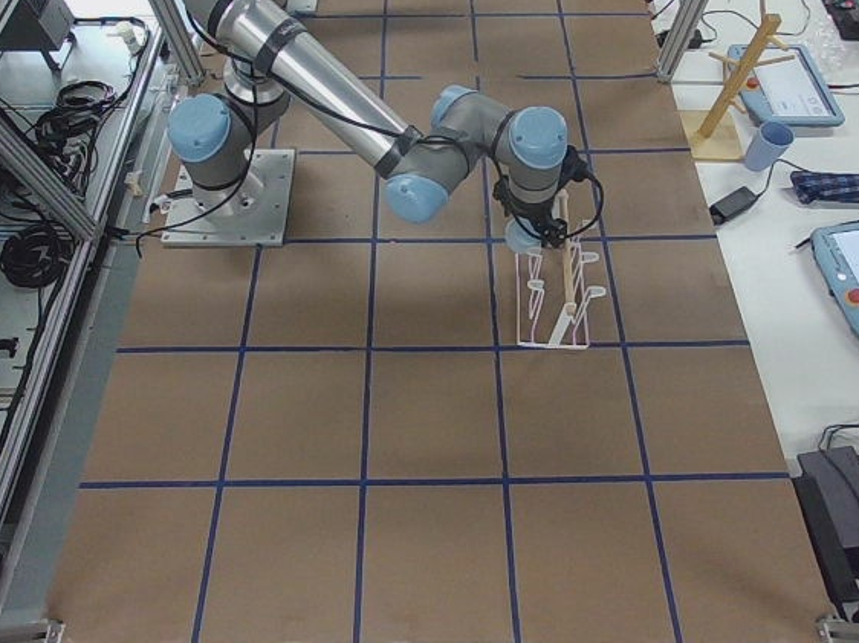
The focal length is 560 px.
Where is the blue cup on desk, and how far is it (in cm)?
(772, 139), 130.1 cm
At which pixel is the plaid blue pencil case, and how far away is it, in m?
(827, 187), 1.292 m
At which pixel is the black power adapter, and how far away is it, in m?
(731, 205), 1.285 m
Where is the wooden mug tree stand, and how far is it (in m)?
(719, 132), 1.401 m
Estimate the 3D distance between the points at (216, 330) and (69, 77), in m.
1.886
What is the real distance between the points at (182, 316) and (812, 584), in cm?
115.7
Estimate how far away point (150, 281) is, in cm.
113.1
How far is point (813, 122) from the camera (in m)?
1.411
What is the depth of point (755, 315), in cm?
117.3
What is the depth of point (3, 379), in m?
1.710
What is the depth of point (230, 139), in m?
1.053
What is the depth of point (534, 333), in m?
1.066
